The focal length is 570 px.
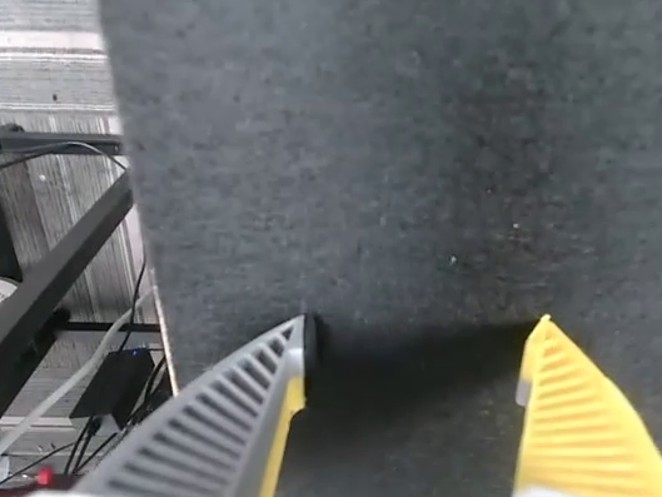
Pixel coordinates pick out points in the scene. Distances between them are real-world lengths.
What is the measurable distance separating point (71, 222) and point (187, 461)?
105.6cm

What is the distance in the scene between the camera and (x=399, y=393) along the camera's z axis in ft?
0.420

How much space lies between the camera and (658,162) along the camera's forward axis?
0.096 meters

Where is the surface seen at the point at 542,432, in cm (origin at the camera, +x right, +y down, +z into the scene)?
(3.3, 2.8, 8.8)

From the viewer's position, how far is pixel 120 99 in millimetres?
93

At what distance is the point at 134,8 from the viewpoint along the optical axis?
85mm

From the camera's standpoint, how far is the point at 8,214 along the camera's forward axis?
3.376ft

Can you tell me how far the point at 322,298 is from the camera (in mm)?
115

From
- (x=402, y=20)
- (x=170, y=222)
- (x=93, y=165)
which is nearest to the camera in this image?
(x=402, y=20)

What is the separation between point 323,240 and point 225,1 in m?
0.044

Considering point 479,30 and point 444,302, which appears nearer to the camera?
point 479,30

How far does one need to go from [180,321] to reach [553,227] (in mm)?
75

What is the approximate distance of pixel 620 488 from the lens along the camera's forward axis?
0.251 feet

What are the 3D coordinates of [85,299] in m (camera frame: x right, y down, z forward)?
(-0.487, 0.102, 1.143)

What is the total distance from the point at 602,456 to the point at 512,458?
0.193 feet

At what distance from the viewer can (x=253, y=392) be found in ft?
0.323

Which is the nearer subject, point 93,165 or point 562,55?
point 562,55

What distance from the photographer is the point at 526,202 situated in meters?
0.102

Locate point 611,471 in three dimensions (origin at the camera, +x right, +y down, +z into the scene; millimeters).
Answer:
(39, 31, 80)

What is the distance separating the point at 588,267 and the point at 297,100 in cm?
6.3

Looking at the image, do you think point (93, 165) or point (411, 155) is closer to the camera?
point (411, 155)

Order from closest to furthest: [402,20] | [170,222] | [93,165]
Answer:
[402,20], [170,222], [93,165]

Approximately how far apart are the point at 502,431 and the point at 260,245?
0.073 metres
